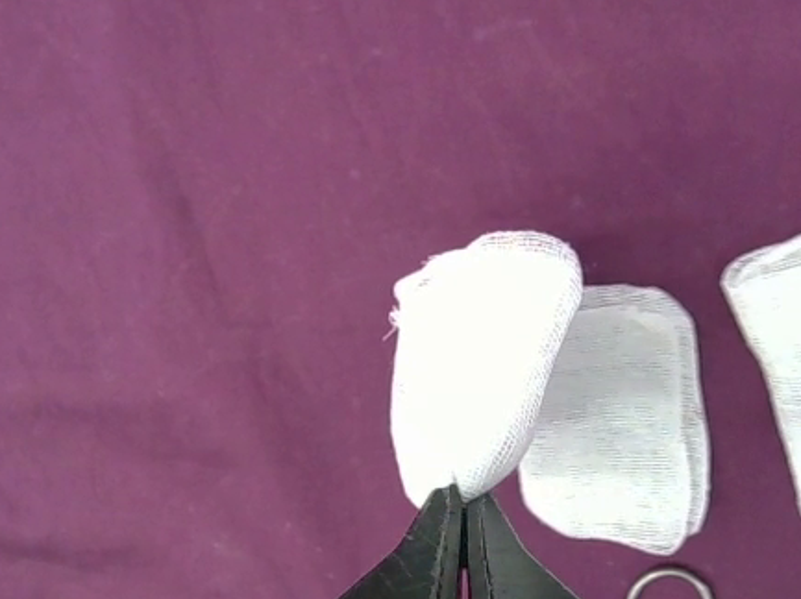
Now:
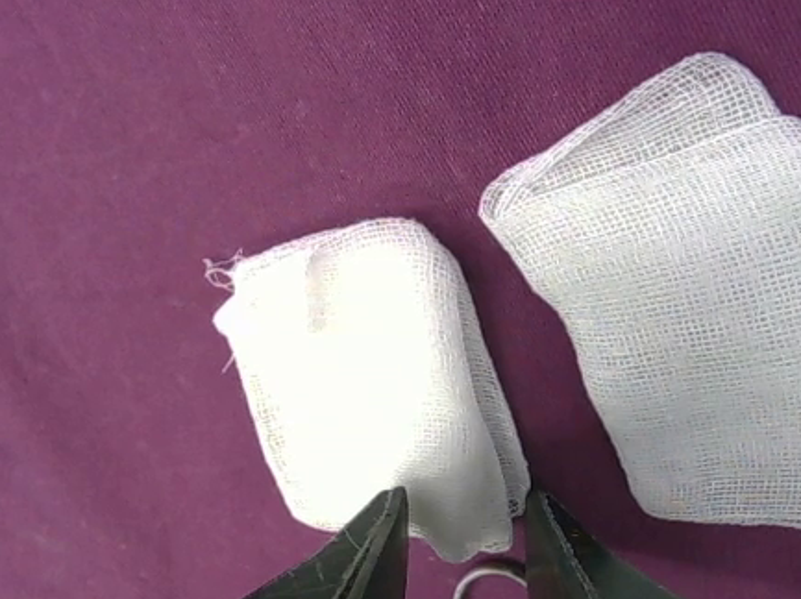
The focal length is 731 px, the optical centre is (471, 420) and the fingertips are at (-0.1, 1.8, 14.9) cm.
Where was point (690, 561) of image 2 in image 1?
out of view
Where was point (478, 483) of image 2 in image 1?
[671, 494]
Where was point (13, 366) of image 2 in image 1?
[257, 385]
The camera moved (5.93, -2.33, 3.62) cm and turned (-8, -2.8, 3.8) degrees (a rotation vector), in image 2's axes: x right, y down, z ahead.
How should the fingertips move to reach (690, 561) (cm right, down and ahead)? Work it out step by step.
Match in image 1: out of view, so can't triangulate
Estimated depth ≈ 14.1 cm
Right of the camera = (x − centre x) × depth ÷ focal length = (690 − 471) × 14.1 ÷ 731 = 4.2 cm
Down from the camera = (y − centre y) × depth ÷ focal length = (561 − 420) × 14.1 ÷ 731 = 2.7 cm
From the fingertips = (right, down, depth) − fingertips = (4.2, 2.7, 14.1) − (-0.1, 1.8, 14.9) = (4.3, 0.9, -0.8) cm
Would closing now pinch that exact spot? maybe
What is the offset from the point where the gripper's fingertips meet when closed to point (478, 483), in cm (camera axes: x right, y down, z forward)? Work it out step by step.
Match in image 1: (671, 494)
Lens distortion: small
With the camera's turn undone = (671, 494) rotated by (8, 2.8, -3.8) degrees = (710, 377)
Shift in x = 710 − 478 = 232 px
Pixels from centre = 710 − 471 = 239 px
Depth = (focal length × move right − pixels from centre × move ahead) ÷ shift = (731 × 5.93 − 239 × 3.62) ÷ 232 = (4334.83 − 865.18) ÷ 232 = 3469.65 ÷ 232 = 15.0 cm
Right of the camera = (x − centre x) × depth ÷ focal length = (478 − 471) × 15.0 ÷ 731 = 0.1 cm
Down from the camera = (y − centre y) × depth ÷ focal length = (483 − 420) × 15.0 ÷ 731 = 1.3 cm
From the fingertips = (right, down, depth) − fingertips = (0.1, 1.3, 15.0) − (-0.1, 1.8, 14.9) = (0.2, -0.5, 0.1) cm
Would closing now pinch that exact spot? yes
